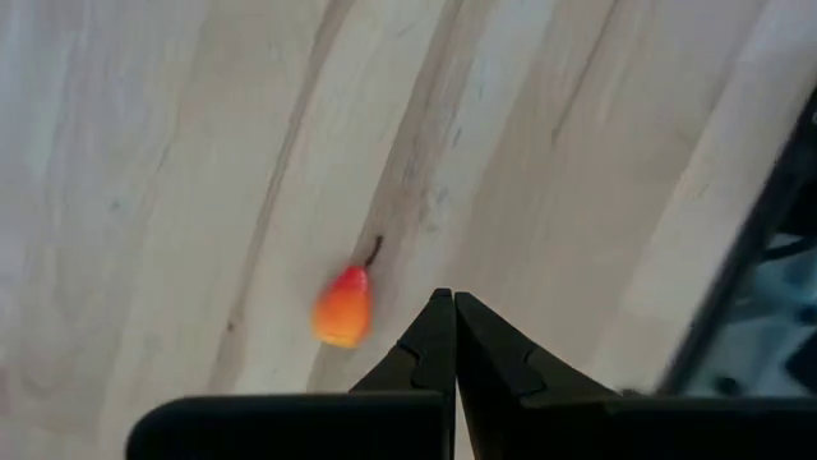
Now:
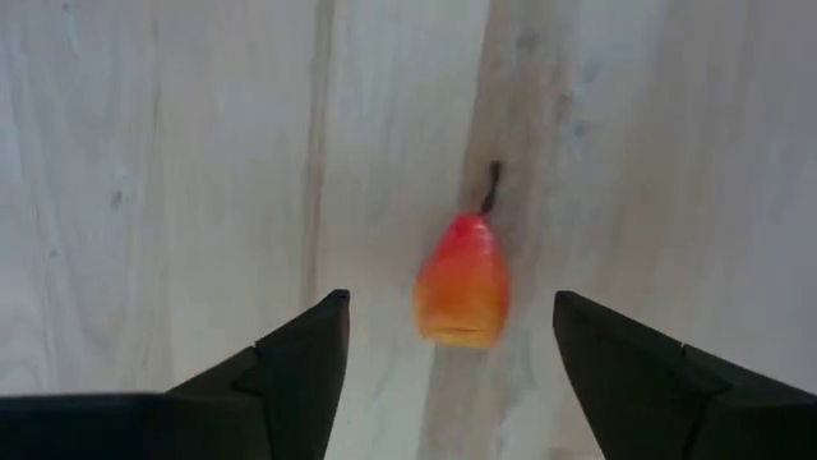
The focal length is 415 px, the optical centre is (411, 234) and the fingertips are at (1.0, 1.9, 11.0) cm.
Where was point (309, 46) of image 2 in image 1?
[280, 143]
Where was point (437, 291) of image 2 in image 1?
[328, 309]
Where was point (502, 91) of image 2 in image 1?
[390, 197]
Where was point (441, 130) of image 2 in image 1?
[350, 211]
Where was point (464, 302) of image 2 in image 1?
[342, 318]
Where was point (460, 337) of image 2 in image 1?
[336, 339]
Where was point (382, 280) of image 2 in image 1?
[295, 296]
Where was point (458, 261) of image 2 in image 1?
[344, 293]
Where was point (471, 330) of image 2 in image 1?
[344, 336]
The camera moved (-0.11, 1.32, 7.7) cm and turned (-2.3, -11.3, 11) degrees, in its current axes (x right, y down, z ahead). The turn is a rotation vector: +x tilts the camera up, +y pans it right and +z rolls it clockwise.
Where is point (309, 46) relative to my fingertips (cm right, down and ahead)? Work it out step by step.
In image 1: (280, 143)
Lens distortion: small
Without the rotation = (280, 143) rotated by (2.3, 11.3, -11) degrees = (349, 148)
Parallax in y = 148 - 46 = 102 px
Pixels from centre = 148 - 234 = -86 px
Depth = (focal length * move down - pixels from centre * move ahead) / parallax = (415 * 1.32 - (-86) * 7.7) / 102 = (547.8 - (-662.2)) / 102 = 1210 / 102 = 11.9 cm
Right of the camera = (x - centre x) * depth / focal length = (309 - 411) * 11.9 / 415 = -2.9 cm
Down from the camera = (y - centre y) * depth / focal length = (46 - 234) * 11.9 / 415 = -5.4 cm
Offset = (right, down, depth) - fingertips = (-2.9, -5.4, 11.9) - (1.0, 1.9, 11.0) = (-3.9, -7.3, 0.9) cm
Would the fingertips close on that exact spot? no
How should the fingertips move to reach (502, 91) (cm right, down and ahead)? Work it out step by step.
In image 1: (390, 197)
Lens distortion: small
Without the rotation = (390, 197) rotated by (2.3, 11.3, -11) degrees = (463, 177)
Parallax in y = 177 - 91 = 86 px
Pixels from centre = 177 - 234 = -57 px
Depth = (focal length * move down - pixels from centre * move ahead) / parallax = (415 * 1.32 - (-57) * 7.7) / 86 = (547.8 - (-438.9)) / 86 = 986.7 / 86 = 11.5 cm
Right of the camera = (x - centre x) * depth / focal length = (502 - 411) * 11.5 / 415 = 2.5 cm
Down from the camera = (y - centre y) * depth / focal length = (91 - 234) * 11.5 / 415 = -4.0 cm
Offset = (right, down, depth) - fingertips = (2.5, -4.0, 11.5) - (1.0, 1.9, 11.0) = (1.5, -5.9, 0.5) cm
Would the fingertips close on that exact spot? no
